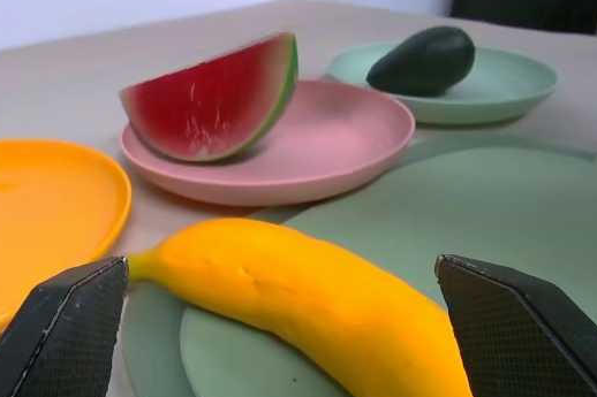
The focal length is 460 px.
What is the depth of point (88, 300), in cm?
7.9
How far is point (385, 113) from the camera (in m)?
0.318
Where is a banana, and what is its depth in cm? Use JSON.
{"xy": [378, 336], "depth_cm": 13.8}
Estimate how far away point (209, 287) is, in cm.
17.0
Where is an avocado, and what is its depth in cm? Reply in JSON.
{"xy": [435, 58], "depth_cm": 36.7}
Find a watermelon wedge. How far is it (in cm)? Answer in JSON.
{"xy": [199, 114], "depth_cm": 29.5}
